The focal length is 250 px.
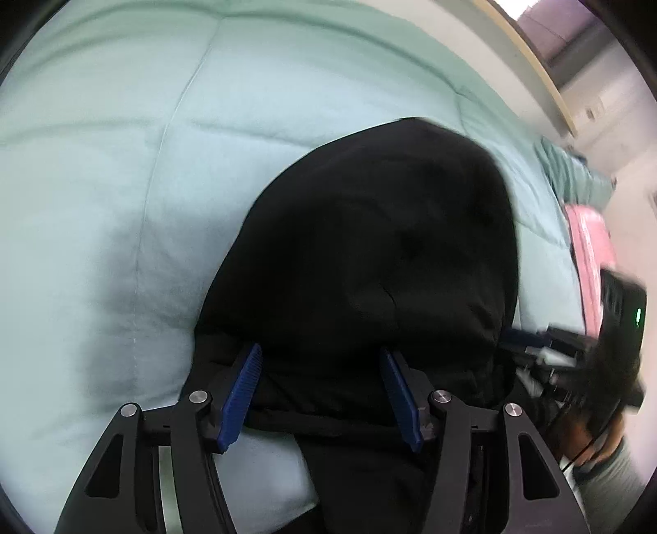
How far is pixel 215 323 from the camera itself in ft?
0.394

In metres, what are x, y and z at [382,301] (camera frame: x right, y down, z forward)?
(0.026, 0.010, 0.114)

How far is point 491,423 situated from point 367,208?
10.2 cm

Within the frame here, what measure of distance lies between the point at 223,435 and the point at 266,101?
260 millimetres

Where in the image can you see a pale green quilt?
(103, 184)

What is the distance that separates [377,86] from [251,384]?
0.368 m

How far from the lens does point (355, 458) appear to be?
122 mm

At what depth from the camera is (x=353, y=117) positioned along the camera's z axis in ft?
0.761

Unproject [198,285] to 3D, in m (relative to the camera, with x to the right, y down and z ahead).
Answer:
(-0.071, 0.004, 0.131)

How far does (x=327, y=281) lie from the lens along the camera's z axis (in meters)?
0.110

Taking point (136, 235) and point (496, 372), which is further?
point (496, 372)

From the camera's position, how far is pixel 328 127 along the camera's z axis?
21.5 cm

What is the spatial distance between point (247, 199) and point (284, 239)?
7.2 centimetres

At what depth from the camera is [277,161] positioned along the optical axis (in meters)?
0.183

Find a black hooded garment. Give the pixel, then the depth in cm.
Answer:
(369, 246), 11.1 cm

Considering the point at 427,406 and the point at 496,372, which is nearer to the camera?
the point at 427,406

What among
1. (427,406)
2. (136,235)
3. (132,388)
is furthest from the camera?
(136,235)

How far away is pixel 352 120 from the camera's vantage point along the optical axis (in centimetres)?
22.9

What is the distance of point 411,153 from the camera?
0.118m
